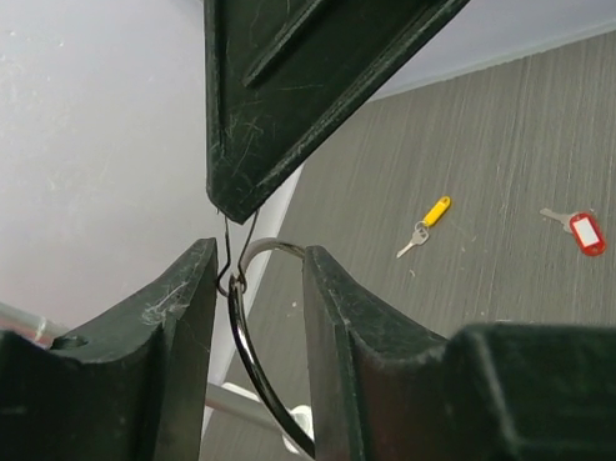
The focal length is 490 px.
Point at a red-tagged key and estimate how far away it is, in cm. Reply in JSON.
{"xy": [585, 228], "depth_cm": 49.0}
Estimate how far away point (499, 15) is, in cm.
67.8
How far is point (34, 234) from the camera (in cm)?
66.9
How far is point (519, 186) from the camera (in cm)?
57.6
